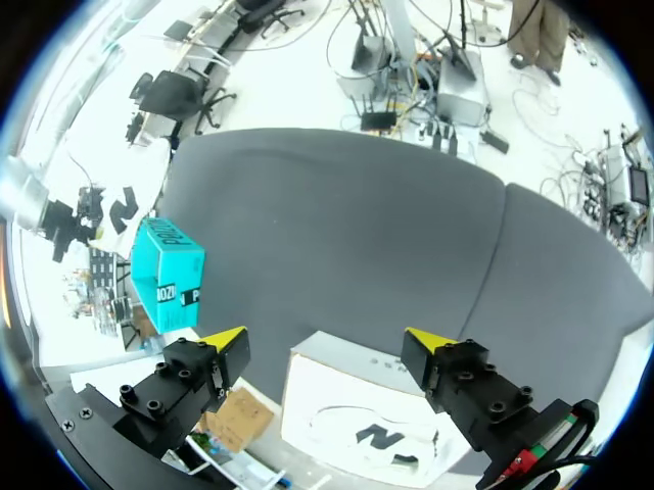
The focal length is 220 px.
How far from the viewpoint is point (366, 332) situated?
1.268 feet

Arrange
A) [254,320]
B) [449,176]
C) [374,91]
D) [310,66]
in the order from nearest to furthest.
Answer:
[449,176] < [254,320] < [374,91] < [310,66]

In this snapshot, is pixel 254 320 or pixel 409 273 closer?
pixel 409 273

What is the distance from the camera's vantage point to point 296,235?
452mm

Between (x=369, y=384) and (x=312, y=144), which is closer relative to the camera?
(x=369, y=384)

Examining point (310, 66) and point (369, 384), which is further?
point (310, 66)

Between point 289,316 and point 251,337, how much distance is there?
0.150 meters

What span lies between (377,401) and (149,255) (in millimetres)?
1018

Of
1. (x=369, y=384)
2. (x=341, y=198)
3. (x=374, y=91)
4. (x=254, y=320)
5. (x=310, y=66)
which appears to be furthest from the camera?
(x=310, y=66)

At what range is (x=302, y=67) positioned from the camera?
1.367 metres

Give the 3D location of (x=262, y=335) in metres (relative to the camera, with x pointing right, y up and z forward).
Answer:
(-0.164, -0.213, 0.495)

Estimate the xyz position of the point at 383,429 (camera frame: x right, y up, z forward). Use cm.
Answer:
(11.5, -36.7, 31.9)

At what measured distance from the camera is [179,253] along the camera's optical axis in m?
0.505

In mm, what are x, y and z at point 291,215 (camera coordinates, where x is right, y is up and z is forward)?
(-77, 75, 458)

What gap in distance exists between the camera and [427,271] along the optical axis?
13.48 inches

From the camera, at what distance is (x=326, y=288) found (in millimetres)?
423

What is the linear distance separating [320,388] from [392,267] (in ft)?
1.029

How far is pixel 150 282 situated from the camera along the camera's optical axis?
71.2 cm

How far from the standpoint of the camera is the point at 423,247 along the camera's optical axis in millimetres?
346

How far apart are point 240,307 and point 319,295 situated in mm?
243

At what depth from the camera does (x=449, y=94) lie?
65.6cm

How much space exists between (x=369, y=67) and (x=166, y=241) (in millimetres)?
1187

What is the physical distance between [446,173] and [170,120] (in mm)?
3568
